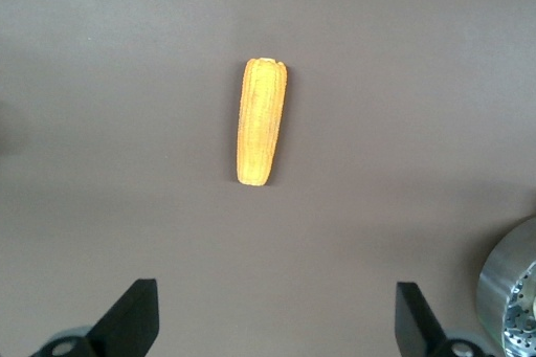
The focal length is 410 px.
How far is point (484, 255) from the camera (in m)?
0.549
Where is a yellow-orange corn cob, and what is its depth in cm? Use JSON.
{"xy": [264, 85], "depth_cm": 46.7}
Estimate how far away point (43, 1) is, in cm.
49.0
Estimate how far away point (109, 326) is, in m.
0.116
